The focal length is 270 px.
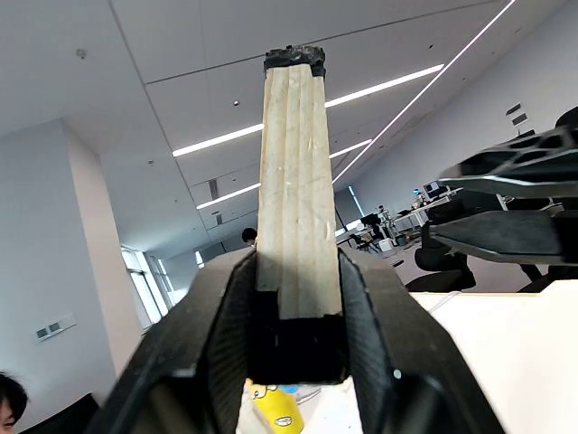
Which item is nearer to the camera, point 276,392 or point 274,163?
point 274,163

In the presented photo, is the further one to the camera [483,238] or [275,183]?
[483,238]

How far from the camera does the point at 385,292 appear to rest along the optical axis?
0.064 metres

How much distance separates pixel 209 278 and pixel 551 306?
71.8cm

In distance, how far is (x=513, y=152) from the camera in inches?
5.16

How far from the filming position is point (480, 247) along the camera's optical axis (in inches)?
5.99

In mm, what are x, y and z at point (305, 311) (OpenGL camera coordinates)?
(3, -23, -82)

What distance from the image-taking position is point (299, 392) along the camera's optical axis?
0.696 meters

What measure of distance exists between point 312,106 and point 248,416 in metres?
0.708

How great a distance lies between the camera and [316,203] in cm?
9.8

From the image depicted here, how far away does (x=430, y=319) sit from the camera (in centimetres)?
5.9

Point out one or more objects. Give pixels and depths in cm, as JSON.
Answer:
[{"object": "leg", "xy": [294, 172], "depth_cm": 10.3}]

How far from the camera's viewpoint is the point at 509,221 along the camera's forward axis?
15.3 cm

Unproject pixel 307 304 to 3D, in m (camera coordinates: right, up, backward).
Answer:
(0.004, -0.021, -0.083)

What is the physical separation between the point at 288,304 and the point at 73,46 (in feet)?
7.871

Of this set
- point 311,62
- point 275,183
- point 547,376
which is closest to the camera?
point 275,183

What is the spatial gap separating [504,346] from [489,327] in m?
0.084

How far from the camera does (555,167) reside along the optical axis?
0.375 ft
